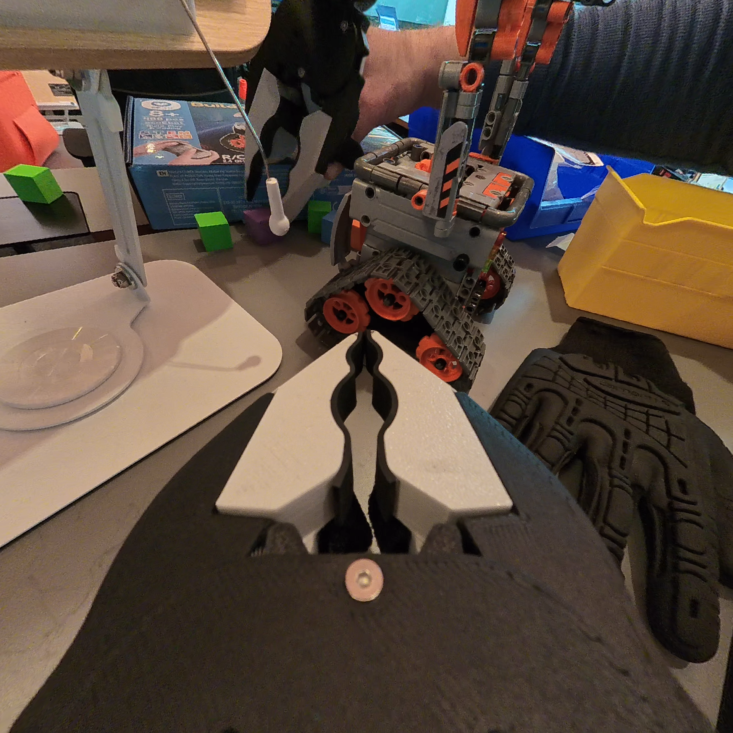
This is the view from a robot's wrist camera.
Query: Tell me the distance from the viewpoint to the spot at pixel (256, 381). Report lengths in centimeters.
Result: 20.6 centimeters
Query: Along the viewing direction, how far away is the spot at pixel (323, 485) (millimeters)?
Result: 68 millimeters
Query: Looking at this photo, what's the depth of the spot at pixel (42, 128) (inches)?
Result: 44.6 inches
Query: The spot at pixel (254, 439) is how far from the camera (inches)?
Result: 3.1 inches
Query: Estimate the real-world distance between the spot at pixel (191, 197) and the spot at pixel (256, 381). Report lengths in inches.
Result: 8.6 inches
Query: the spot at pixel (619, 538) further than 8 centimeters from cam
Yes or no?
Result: yes
